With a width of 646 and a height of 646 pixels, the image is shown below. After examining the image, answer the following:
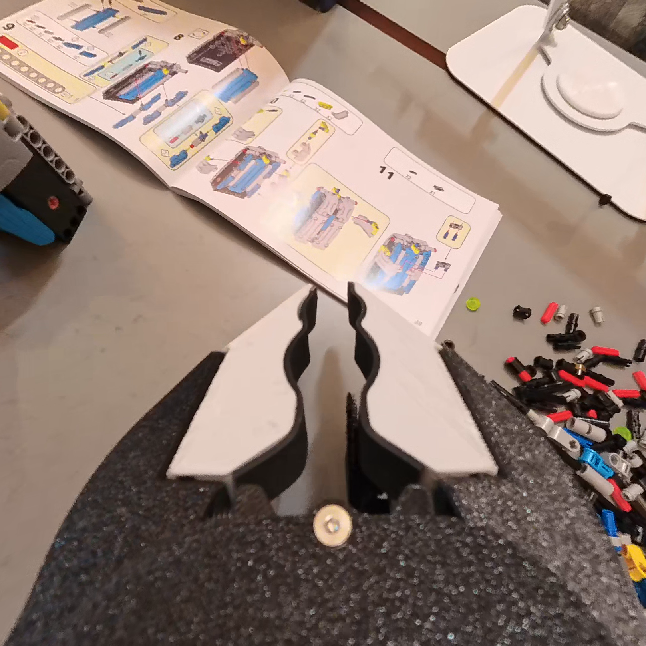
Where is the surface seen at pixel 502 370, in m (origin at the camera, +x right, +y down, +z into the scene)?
(0.108, 0.028, 0.188)

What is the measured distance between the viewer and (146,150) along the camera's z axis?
19.6 cm

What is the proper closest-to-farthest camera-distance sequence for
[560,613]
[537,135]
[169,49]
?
[560,613] → [169,49] → [537,135]

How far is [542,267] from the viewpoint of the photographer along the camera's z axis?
0.707 feet

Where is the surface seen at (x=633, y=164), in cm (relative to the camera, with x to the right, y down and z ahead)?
(25.7, -13.1, 25.3)

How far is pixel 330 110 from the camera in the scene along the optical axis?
0.22 m

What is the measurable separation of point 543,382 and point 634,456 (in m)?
0.06

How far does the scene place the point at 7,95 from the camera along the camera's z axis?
215 mm

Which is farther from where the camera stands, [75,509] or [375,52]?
[375,52]

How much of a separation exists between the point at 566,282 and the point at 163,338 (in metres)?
0.26

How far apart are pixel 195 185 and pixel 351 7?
243mm

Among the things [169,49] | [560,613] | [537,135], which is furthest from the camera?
[537,135]

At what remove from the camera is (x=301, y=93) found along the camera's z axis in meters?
0.23

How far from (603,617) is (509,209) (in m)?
0.24

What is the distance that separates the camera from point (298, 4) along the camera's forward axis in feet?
0.91

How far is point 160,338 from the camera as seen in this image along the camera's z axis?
175mm

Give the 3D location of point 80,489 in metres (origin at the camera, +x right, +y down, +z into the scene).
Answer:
(-0.108, 0.074, 0.149)

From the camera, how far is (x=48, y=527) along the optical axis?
0.472 feet

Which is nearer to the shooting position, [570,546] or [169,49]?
[570,546]

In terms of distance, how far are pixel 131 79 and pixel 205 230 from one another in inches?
4.56

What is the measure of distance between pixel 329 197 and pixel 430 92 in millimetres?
149

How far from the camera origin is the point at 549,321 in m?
0.20
